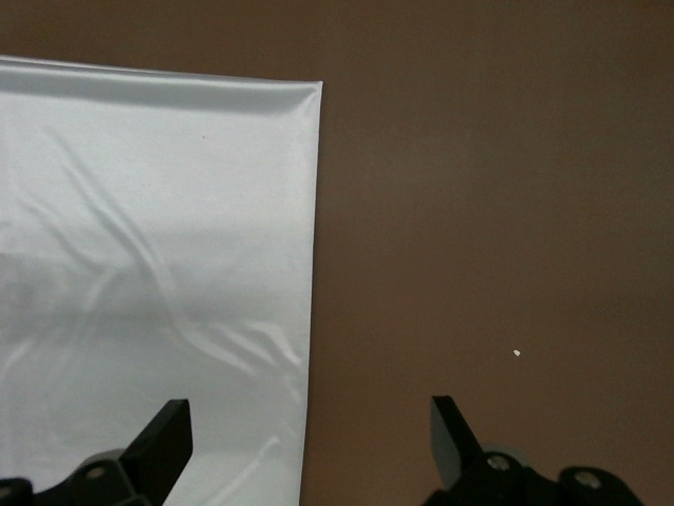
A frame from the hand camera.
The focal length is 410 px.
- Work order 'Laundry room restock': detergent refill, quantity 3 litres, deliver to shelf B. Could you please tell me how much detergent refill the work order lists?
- The work order lists 3 litres of detergent refill.
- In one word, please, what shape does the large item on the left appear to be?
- Rectangular
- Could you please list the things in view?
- Shiny white cloth, brown surface, black gripper fingers, tiny white speck
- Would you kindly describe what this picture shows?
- A shiny, slightly creased white cloth lies on the left of a plain brown surface, with two black gripper fingers reaching in from the bottom edge.
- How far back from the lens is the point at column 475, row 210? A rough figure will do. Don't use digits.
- Twenty-two inches.
